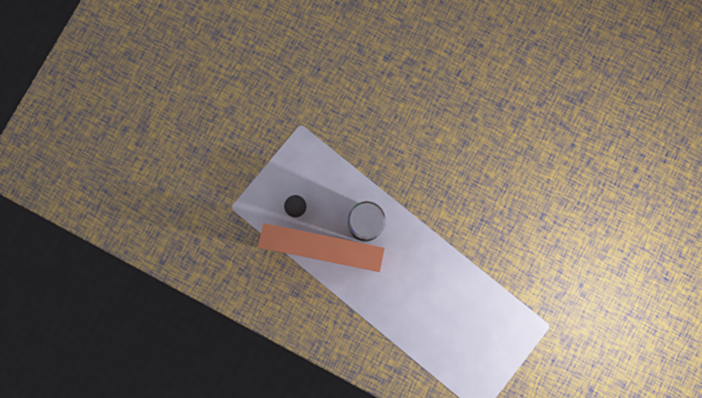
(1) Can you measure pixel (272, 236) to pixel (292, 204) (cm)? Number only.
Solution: 9.5
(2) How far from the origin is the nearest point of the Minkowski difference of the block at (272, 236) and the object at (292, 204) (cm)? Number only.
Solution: 2.5
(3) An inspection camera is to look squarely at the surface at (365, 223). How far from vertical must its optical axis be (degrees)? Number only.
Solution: 0
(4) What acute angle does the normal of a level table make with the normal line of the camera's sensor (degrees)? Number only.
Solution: 6
